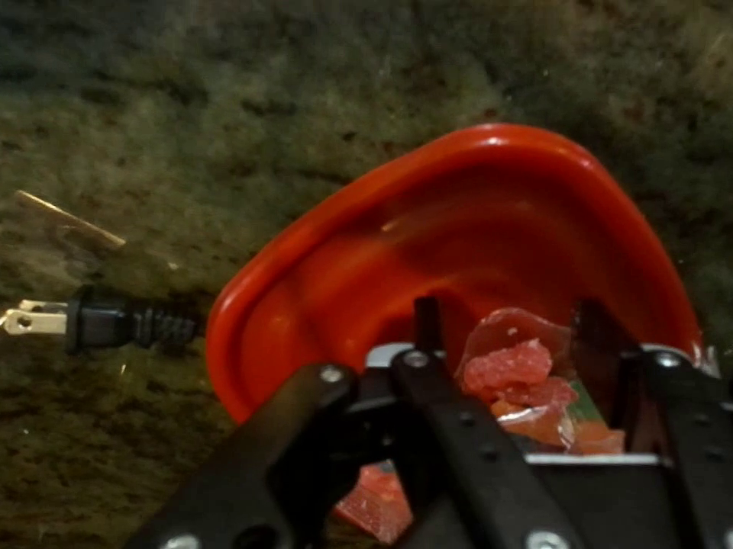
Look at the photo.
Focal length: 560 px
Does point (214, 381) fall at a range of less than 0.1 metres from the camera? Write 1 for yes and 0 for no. 0
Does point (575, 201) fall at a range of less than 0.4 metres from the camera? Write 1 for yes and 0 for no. 1
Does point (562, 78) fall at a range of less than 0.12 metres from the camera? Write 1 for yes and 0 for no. 0
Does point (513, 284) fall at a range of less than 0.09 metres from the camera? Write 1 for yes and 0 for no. 0
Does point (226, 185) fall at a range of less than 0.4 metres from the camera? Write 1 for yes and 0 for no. 1
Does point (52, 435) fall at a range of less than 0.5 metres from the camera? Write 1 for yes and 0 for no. 1
